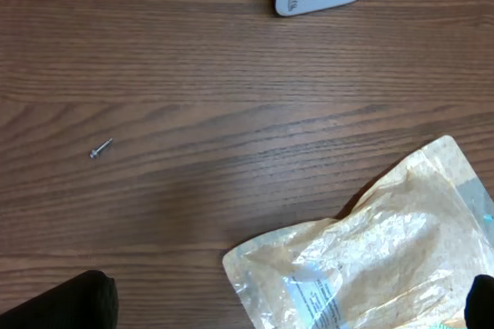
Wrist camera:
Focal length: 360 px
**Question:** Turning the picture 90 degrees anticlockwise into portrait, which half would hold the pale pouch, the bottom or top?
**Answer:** Top.

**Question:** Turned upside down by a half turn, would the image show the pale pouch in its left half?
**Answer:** Yes.

